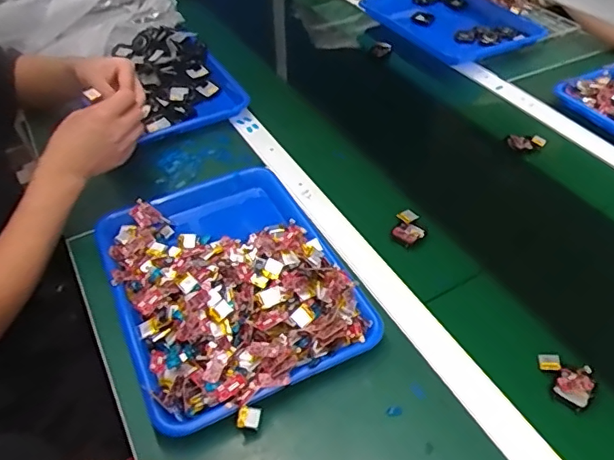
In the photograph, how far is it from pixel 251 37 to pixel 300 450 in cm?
127.2

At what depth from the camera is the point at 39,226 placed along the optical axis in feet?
2.095

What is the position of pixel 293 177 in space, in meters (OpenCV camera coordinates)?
(-0.020, -0.074, 0.760)

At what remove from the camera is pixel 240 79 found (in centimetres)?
157.6

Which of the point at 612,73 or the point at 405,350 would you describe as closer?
the point at 405,350

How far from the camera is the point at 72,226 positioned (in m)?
0.684

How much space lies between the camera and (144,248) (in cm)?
65.2

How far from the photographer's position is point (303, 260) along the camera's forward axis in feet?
1.928

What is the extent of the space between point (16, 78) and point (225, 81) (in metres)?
0.324

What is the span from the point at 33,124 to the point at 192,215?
43.7 centimetres

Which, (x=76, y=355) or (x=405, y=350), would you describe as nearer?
(x=405, y=350)

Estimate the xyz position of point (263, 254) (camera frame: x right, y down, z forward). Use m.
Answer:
(-0.049, 0.027, 0.599)

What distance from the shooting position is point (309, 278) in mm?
576

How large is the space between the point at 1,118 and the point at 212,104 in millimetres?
351

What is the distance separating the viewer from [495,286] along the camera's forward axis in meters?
0.625

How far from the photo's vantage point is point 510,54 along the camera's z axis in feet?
3.204

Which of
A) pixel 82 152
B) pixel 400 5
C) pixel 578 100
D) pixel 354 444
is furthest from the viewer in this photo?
pixel 400 5

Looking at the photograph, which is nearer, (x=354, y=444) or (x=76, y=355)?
(x=354, y=444)

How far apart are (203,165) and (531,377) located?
0.528m

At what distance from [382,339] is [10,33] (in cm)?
90.0

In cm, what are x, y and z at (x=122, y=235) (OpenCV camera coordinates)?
(-23.2, 0.6, 67.0)

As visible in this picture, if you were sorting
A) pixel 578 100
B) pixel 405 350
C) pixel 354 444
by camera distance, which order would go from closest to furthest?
1. pixel 354 444
2. pixel 405 350
3. pixel 578 100

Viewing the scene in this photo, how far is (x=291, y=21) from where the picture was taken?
1526 millimetres
